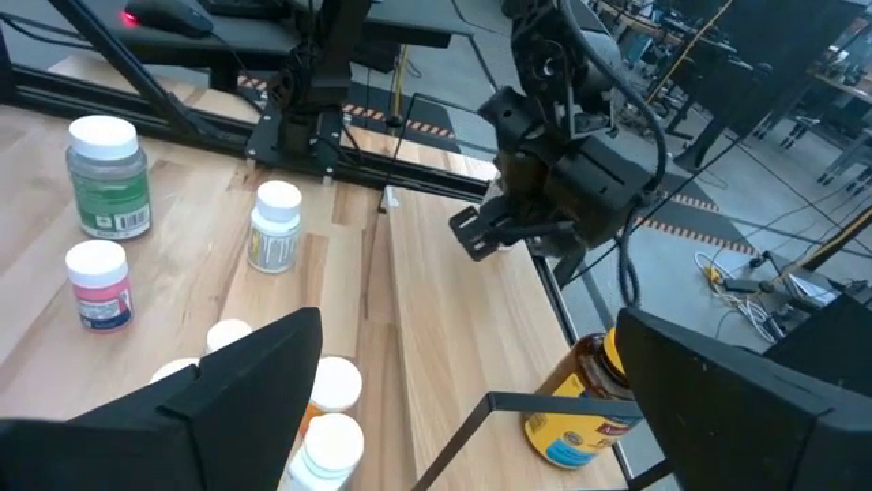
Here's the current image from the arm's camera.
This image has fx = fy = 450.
[request] Which way should a wrist camera swing, right or left, to re-center its view from the white cap near (104, 134) to the white bottle near (274, 233)?
[reply] right
[request] Which direction, left or right in the image, do you nudge the white bottle near (274, 233) to move it nearer the white cap near (104, 134)?
[reply] left
[request] Once the picture is rotated 180 degrees, which would have the smaller top-origin y pixel value, the white bottle near (274, 233) or the white cap near (104, 134)?
[reply] the white bottle
